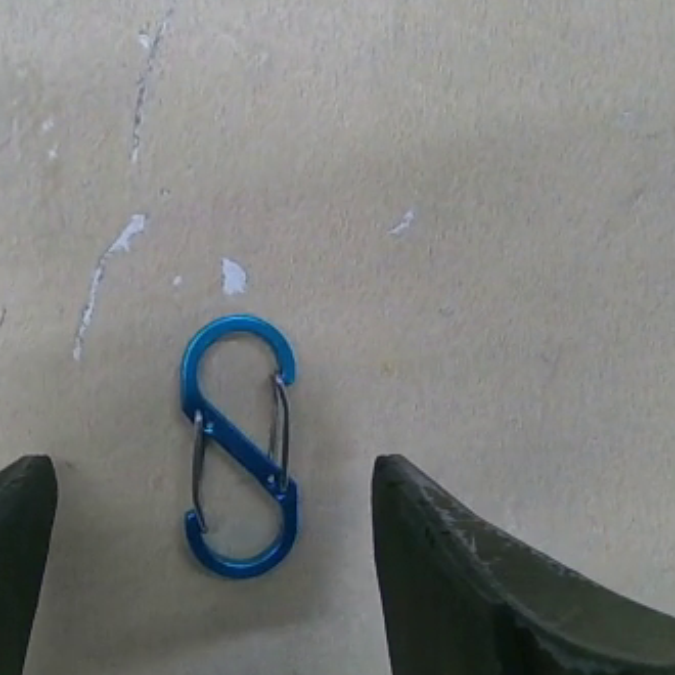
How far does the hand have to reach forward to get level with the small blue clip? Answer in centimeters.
1 cm
